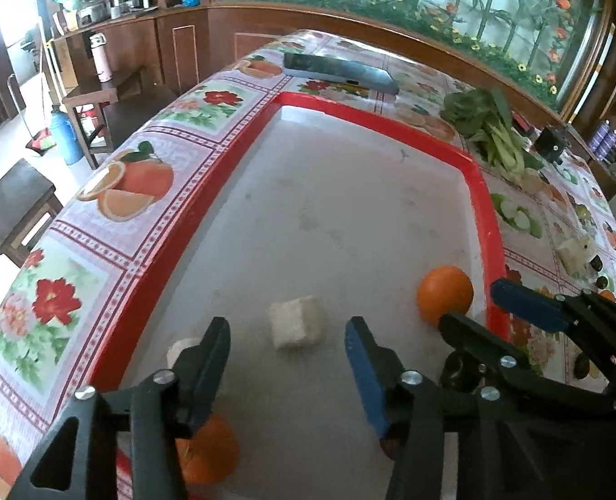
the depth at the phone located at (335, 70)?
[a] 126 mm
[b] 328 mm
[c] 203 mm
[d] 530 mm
[b] 328 mm

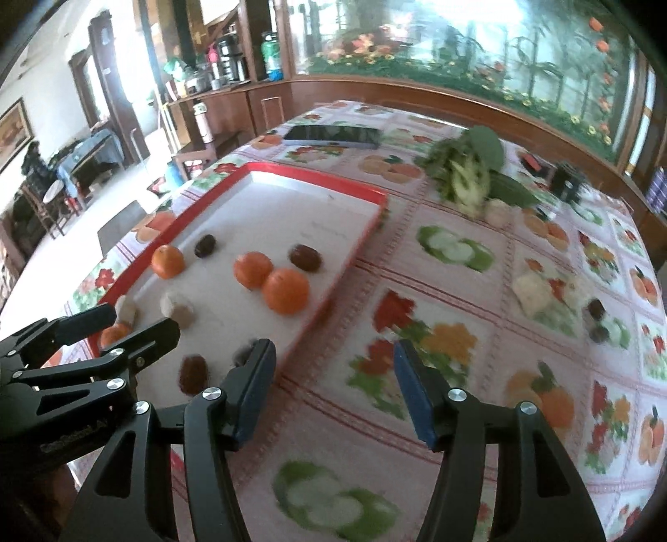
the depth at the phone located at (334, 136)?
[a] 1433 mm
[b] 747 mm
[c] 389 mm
[c] 389 mm

